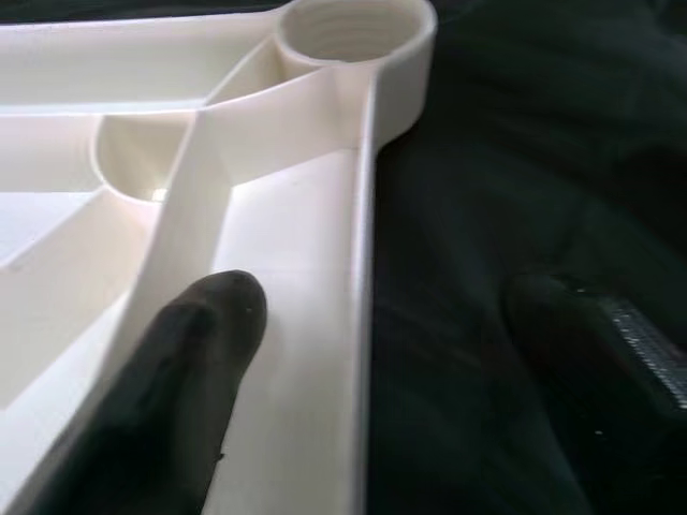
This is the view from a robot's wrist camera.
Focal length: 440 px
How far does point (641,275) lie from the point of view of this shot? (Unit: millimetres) The depth is 120 millimetres.
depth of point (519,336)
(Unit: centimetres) Somewhere near 8.6 centimetres.
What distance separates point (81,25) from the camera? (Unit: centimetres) It's roughly 17.2 centimetres from the lens.
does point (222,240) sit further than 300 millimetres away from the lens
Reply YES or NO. NO
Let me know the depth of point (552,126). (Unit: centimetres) Somewhere near 16.0 centimetres.
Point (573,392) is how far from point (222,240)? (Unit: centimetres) roughly 11.1 centimetres
